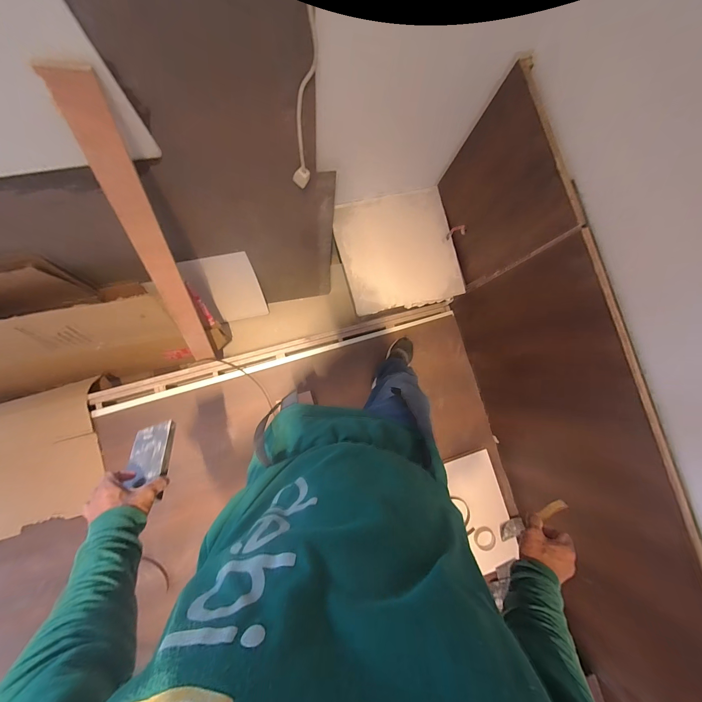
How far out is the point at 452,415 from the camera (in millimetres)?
1348

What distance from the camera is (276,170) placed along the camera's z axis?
2.891 feet

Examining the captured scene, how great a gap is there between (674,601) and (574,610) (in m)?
0.521

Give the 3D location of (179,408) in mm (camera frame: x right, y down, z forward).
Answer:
(-698, 234, 1199)

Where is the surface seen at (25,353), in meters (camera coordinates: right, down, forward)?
(-1.296, 0.011, 1.176)

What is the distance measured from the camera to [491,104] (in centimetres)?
85.3

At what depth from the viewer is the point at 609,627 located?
3.165 ft

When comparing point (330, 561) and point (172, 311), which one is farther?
point (172, 311)

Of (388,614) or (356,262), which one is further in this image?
(356,262)

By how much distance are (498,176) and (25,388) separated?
2.045 metres

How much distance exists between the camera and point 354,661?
16.6 centimetres

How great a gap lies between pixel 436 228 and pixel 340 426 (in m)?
1.047

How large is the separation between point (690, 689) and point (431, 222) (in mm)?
1560

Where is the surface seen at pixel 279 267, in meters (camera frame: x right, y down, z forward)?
(-0.331, -0.387, 1.376)

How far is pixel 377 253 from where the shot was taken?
1203mm

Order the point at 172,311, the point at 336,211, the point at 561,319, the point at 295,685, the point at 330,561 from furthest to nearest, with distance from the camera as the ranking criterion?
the point at 336,211 > the point at 172,311 > the point at 561,319 > the point at 330,561 > the point at 295,685

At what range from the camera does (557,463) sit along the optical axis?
40.34 inches

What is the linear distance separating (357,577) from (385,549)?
3.3 centimetres

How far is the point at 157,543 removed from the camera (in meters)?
1.062

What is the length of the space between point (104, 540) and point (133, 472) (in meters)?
0.179

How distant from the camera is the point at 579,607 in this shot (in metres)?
1.070

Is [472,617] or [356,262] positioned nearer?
[472,617]

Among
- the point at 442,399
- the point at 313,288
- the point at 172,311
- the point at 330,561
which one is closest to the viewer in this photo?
the point at 330,561
